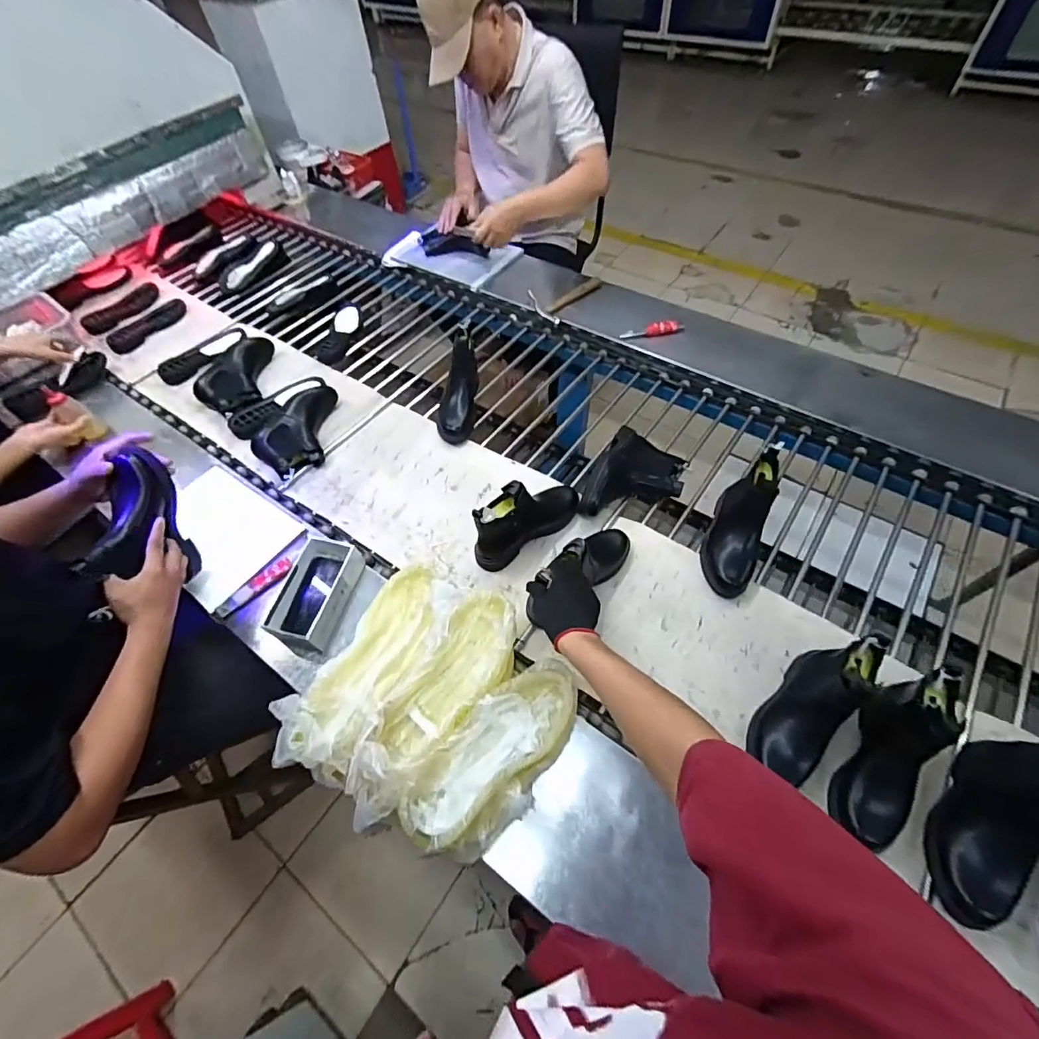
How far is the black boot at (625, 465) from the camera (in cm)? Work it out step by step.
Edge pixels: (581, 484), (683, 484)
Real span across the view ≈ 21.1 cm
Span in the image = 683 - 581 = 102 px
Focal length ≈ 480 px
Depth = focal length * real span / span in the image = 480 * 21.1 / 102 = 99.3 cm
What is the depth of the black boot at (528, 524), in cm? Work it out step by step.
Edge pixels: (476, 562), (577, 492)
Real span across the view ≈ 22.9 cm
Span in the image = sqrt((577 - 476)^2 + (562 - 492)^2) = 123 px
Depth = focal length * real span / span in the image = 480 * 22.9 / 123 = 89.4 cm
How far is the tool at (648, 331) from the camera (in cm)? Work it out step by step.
Edge pixels: (619, 336), (683, 326)
Real span across the view ≈ 17.4 cm
Span in the image = sqrt((683 - 619)^2 + (336 - 326)^2) = 65 px
Depth = focal length * real span / span in the image = 480 * 17.4 / 65 = 128.5 cm
